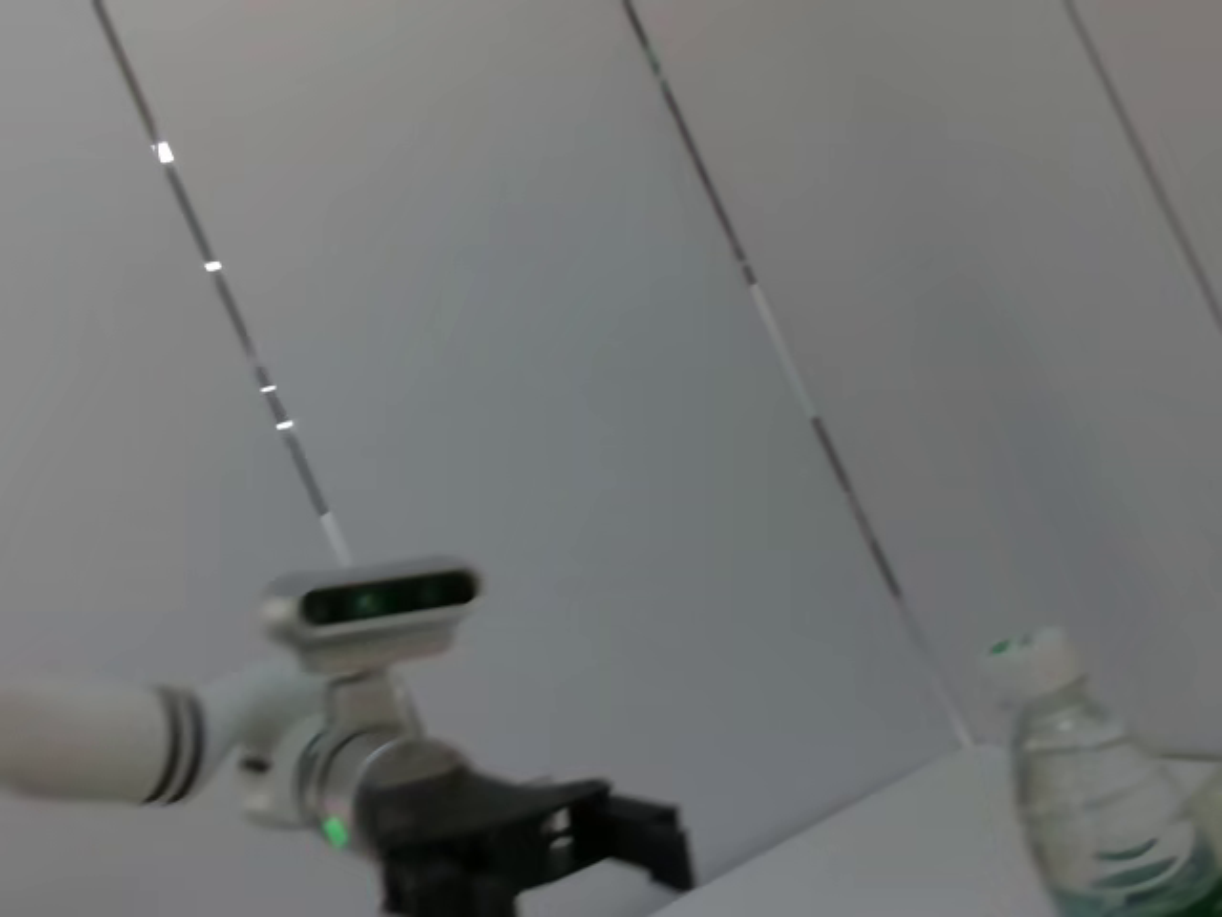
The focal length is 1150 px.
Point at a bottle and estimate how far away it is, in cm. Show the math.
Position in the image: (1089, 784)
Opposite edges: (1023, 832), (1139, 741)
Apparent span = √((1139 - 1023)² + (832 - 741)²) = 147 px
Real span ≈ 5.7 cm
Distance from the camera = focal length × real span / apparent span = 1150 × 5.7 / 147 = 44.6 cm
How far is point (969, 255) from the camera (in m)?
0.749
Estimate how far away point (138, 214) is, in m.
0.850
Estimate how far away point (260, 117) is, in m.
0.873
